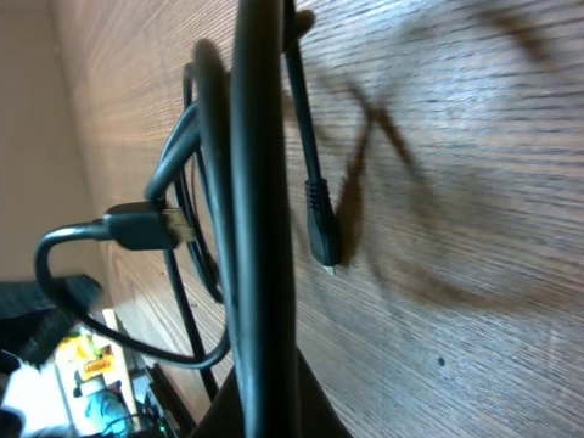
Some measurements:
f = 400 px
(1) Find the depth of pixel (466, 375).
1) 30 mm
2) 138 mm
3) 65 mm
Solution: 2) 138 mm
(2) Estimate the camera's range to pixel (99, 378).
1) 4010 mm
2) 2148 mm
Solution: 2) 2148 mm
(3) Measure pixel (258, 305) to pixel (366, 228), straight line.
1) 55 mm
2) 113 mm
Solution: 2) 113 mm
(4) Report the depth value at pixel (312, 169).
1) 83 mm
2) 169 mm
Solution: 2) 169 mm
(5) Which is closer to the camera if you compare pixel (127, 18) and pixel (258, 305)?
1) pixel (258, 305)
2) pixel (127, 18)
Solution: 1) pixel (258, 305)
